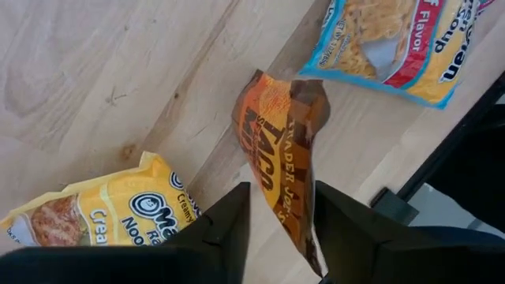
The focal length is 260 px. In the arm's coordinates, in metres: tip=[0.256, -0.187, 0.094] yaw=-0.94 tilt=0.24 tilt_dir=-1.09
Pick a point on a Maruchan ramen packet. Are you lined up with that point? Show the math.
Maruchan ramen packet: at (127, 208)
Where the gripper would land: (278, 189)
Gap right in the image ≈ -0.081 m
Gap up in the image ≈ -0.043 m
Image right, in the arm's axes = (cos(yaw), sin(yaw)) = (cos(-0.94), sin(-0.94)) = (0.590, -0.808)
Image up, in the arm's axes = (-sin(yaw), cos(yaw)) = (0.808, 0.590)
Move = gap right × image right + gap up × image up = -0.081 × (0.590, -0.808) + (-0.043) × (0.808, 0.590) = (-0.083, 0.040) m
New position = tip + move = (0.256, -0.187) + (-0.083, 0.040) = (0.173, -0.147) m
Distance to move = √((-0.083)² + 0.040²) = 0.092 m
Lined up (within 0.02 m)? 0.092 ≥ 0.02, so no
